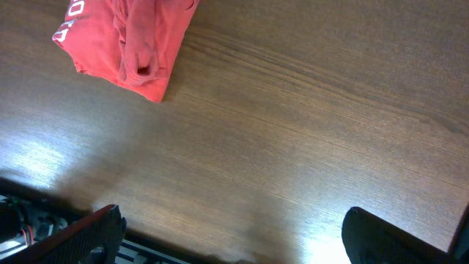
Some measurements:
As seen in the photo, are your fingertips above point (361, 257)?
yes
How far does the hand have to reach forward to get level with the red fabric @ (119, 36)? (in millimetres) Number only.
282
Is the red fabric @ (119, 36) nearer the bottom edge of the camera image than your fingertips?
no
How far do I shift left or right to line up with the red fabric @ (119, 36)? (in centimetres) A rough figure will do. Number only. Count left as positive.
+16
